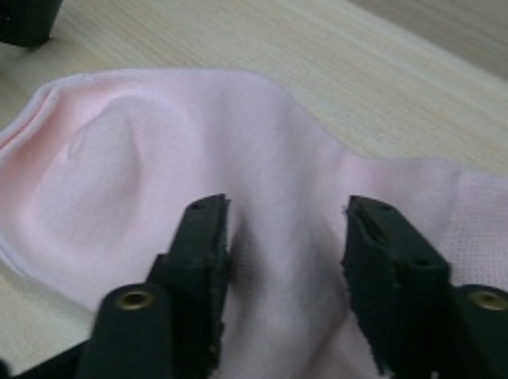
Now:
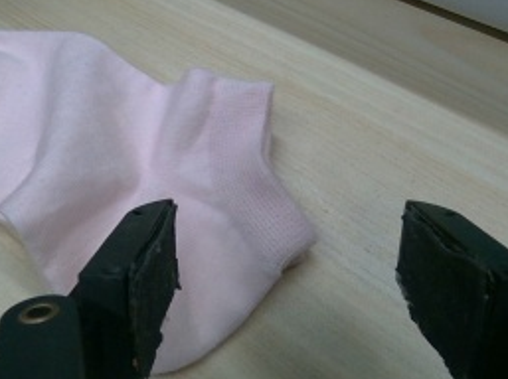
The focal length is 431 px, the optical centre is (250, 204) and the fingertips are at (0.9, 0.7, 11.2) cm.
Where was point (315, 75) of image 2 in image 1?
out of view
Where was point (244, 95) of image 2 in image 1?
[500, 200]
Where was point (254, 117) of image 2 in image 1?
out of view
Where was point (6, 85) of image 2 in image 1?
[158, 148]
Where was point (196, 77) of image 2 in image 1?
[435, 172]
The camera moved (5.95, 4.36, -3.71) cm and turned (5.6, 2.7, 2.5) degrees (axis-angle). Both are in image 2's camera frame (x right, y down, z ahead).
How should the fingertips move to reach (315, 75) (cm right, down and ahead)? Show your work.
In image 1: out of view, so can't triangulate
Estimated depth ≈ 17.0 cm
Right of the camera = (x - centre x) × depth / focal length = (315 - 250) × 17.0 / 431 = 2.6 cm
Down from the camera = (y - centre y) × depth / focal length = (75 - 204) × 17.0 / 431 = -5.1 cm
Offset = (right, down, depth) - fingertips = (2.6, -5.1, 17.0) - (0.9, 0.7, 11.2) = (1.7, -5.8, 5.8) cm
Between the fingers? no
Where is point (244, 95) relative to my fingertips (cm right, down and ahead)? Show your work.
In image 1: (500, 200)
Lens distortion: small
With the camera's turn undone = (500, 200) rotated by (-5.6, -2.7, -2.5) degrees = (475, 232)
Shift in x = 475 - 244 = 231 px
Pixels from centre = 475 - 250 = 225 px
Depth = (focal length × move right - pixels from centre × move ahead) / shift = (431 × 5.95 - 225 × (-3.71)) / 231 = (2564.45 - (-834.75)) / 231 = 3399.2 / 231 = 14.7 cm
Right of the camera = (x - centre x) × depth / focal length = (244 - 250) × 14.7 / 431 = -0.2 cm
Down from the camera = (y - centre y) × depth / focal length = (95 - 204) × 14.7 / 431 = -3.7 cm
Offset = (right, down, depth) - fingertips = (-0.2, -3.7, 14.7) - (0.9, 0.7, 11.2) = (-1.1, -4.4, 3.5) cm
Between the fingers? no
